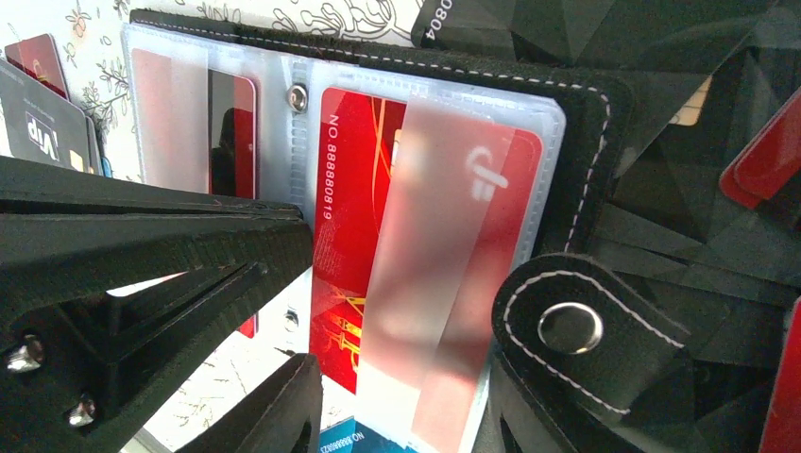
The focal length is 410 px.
**What is the fingertip distance to the black VIP card near column 45, row 122?**
21.6cm, roughly.

**Say whether the red VIP card near column 31, row 56 is left of the gripper.**
Yes

**Is the red VIP card near column 31, row 56 still farther away than 6.4cm along the line the tool tip is pointing?**
Yes

**wrist view, fingers at the red VIP card near column 31, row 56, up or down?**
Up in the wrist-cam view.

